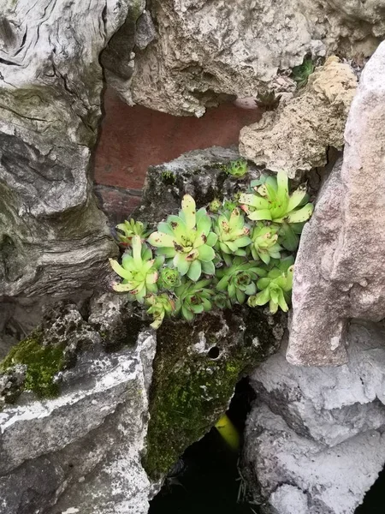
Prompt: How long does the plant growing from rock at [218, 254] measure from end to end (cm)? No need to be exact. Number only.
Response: 24

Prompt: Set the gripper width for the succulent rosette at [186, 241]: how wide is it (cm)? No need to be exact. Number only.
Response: 10

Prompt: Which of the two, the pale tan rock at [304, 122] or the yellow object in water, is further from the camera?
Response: yellow object in water

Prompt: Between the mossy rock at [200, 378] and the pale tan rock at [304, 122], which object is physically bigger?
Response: mossy rock

